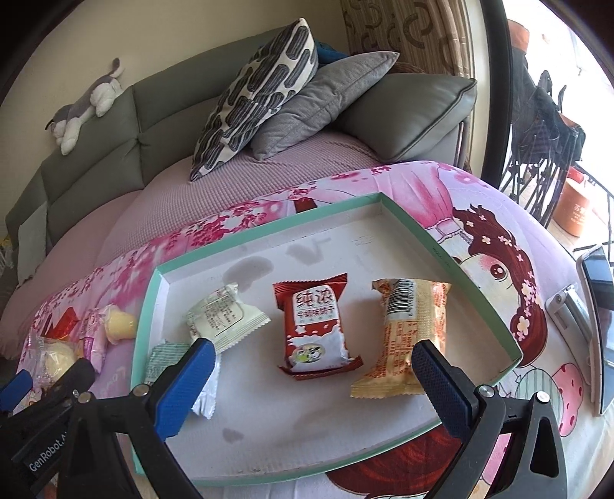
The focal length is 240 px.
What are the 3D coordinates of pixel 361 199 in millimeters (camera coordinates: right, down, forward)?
(59, -84, 263)

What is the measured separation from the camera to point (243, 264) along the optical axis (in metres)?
0.259

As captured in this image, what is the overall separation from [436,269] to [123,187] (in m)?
1.127

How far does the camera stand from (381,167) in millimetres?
367

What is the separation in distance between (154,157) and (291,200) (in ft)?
2.660

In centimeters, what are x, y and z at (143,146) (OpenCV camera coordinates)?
(-70.7, -52.7, 70.2)

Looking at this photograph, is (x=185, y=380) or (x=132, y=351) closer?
(x=185, y=380)

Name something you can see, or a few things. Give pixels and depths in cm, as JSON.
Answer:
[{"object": "white-green packet", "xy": [225, 316], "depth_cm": 16.9}, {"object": "shallow white tray", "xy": [268, 434], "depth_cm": 13.6}, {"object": "pale green packet", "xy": [162, 356], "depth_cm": 16.0}, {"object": "orange-beige packet", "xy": [407, 337], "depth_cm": 12.9}, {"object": "red-brown biscuit packet", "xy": [314, 330], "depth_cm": 16.0}]

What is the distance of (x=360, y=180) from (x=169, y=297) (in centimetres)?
31.5

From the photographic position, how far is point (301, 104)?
0.414 metres

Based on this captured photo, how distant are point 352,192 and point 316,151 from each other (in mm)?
193

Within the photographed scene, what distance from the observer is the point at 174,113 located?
2.304 feet

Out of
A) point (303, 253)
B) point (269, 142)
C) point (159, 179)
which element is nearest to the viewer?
point (303, 253)

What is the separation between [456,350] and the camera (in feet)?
0.491

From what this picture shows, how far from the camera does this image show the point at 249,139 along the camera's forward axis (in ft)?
1.519

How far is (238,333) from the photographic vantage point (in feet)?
0.535

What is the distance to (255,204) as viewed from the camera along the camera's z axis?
0.343 m

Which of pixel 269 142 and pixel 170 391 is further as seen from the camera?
pixel 269 142
